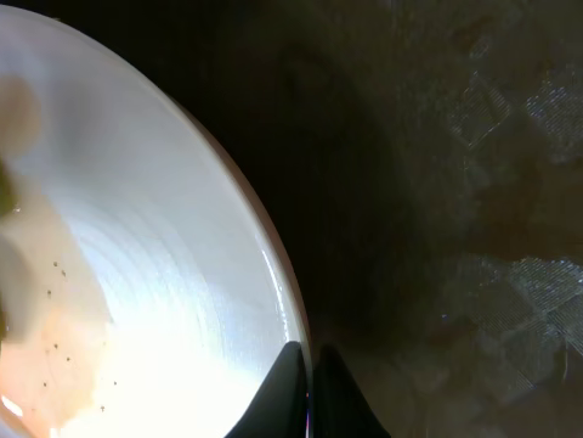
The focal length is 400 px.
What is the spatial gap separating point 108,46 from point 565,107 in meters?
0.119

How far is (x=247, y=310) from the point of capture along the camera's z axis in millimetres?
106

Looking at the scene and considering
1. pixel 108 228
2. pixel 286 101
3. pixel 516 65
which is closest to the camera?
pixel 516 65

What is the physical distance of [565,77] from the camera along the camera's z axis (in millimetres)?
76

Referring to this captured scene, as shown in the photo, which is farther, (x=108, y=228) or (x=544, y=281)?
(x=108, y=228)

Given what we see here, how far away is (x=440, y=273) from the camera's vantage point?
0.094m

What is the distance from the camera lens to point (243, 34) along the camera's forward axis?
0.100 meters

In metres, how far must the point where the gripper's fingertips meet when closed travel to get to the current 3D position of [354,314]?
0.018

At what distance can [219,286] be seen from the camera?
0.109 m

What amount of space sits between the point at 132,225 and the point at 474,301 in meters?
0.094

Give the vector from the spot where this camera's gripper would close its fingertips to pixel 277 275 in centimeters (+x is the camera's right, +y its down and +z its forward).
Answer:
(-0.8, -2.0, 0.6)

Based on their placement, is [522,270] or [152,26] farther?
[152,26]

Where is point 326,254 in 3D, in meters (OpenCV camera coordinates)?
(0.009, 0.009, 0.104)

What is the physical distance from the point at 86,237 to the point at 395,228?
93 mm

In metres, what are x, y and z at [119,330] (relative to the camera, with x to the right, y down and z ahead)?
(-0.055, 0.036, 0.129)

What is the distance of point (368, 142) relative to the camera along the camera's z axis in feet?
0.307

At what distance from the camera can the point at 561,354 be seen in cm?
8.7

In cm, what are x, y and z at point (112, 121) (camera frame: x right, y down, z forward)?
(-4.9, -2.7, 10.9)

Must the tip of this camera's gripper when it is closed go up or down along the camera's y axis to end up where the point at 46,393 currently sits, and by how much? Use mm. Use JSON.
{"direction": "down", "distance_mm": 29}

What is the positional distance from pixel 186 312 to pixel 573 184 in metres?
0.102

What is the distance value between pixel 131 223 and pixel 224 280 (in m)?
0.033

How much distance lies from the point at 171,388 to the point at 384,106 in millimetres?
104

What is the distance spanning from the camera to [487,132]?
0.273 ft

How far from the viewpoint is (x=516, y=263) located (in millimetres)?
87

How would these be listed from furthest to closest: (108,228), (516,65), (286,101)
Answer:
(108,228), (286,101), (516,65)

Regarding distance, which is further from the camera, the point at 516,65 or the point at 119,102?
the point at 119,102

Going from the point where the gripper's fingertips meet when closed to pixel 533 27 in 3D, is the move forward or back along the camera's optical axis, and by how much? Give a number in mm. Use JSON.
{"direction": "back", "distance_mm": 19}
